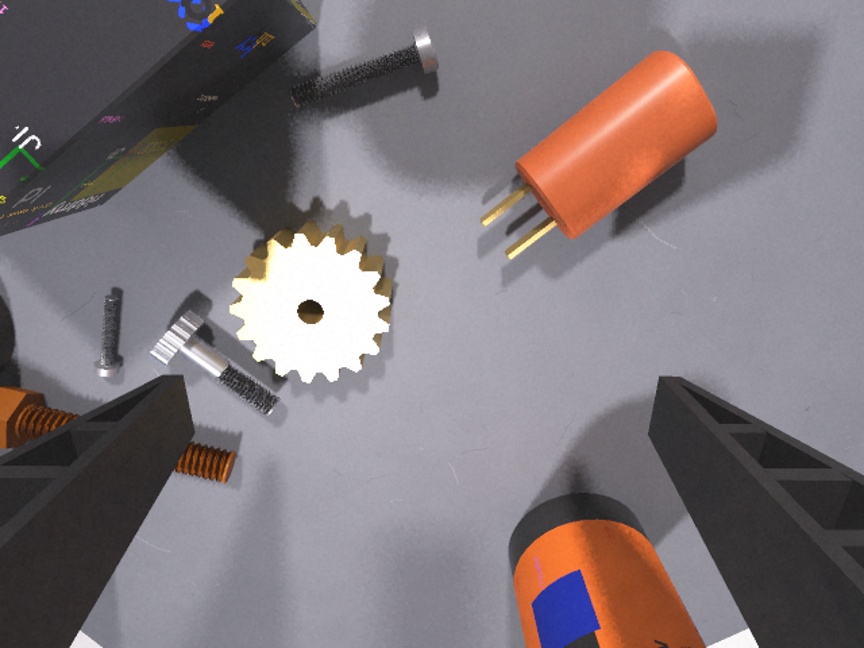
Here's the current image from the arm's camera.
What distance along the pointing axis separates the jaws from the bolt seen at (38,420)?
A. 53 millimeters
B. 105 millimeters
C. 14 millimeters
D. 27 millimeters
A
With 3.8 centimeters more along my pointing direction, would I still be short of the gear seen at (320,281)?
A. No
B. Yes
B
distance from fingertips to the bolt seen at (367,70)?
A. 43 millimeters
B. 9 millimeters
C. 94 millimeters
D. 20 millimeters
C
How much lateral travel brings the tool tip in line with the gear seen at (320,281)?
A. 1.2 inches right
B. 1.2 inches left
B
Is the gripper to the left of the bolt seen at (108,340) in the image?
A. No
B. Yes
A
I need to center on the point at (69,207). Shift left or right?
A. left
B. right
A
